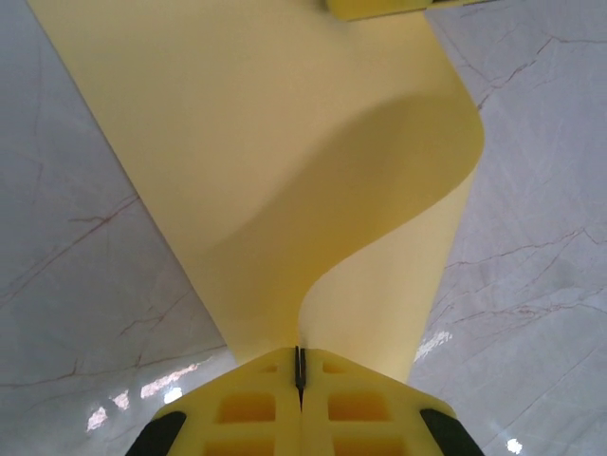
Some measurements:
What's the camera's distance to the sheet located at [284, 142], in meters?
0.105

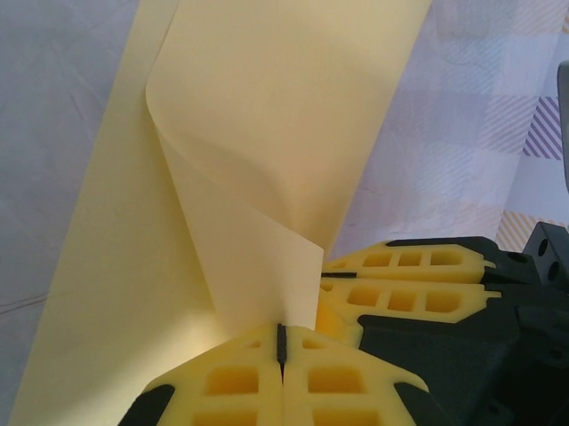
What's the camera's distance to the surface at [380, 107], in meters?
0.147

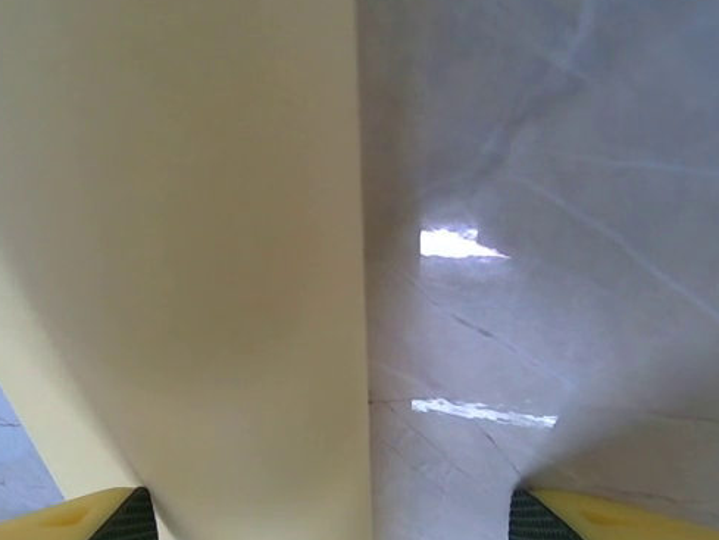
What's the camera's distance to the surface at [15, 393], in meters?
0.120

